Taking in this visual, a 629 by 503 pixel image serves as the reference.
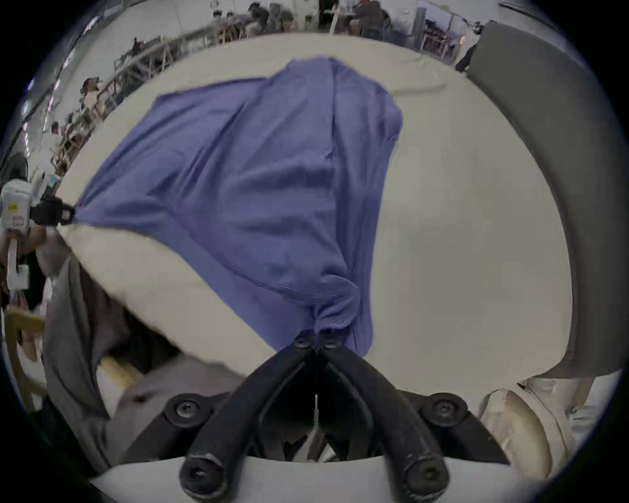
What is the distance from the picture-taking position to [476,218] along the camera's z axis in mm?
642
